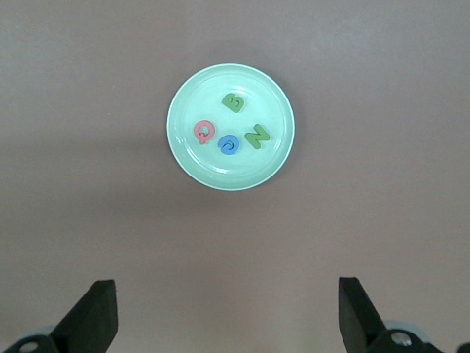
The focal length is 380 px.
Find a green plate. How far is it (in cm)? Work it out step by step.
Pixel: (232, 127)
Edges: (167, 127), (294, 127)
Apparent span = 294 − 167 = 127 px
Real span ≈ 19.8 cm
Distance from the camera = focal length × real span ÷ apparent span = 380 × 19.8 ÷ 127 = 59.2 cm
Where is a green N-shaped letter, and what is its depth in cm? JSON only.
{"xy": [262, 136], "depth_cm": 60.6}
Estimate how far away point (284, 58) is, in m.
0.590
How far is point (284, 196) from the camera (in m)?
0.628
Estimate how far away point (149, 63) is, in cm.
59.6
